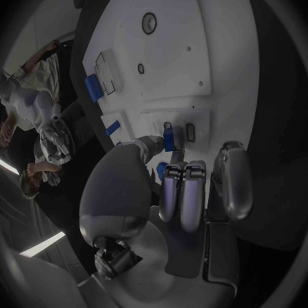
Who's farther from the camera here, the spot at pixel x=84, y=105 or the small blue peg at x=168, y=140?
The spot at pixel x=84, y=105.

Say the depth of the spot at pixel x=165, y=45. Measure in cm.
Roughly 7.6 cm.

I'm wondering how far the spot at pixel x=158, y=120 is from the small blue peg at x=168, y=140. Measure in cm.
Roughly 3.9 cm.

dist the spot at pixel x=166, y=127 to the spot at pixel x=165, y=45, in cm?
Roughly 9.2 cm.

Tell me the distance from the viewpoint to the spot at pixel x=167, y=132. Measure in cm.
Roughly 12.7 cm.

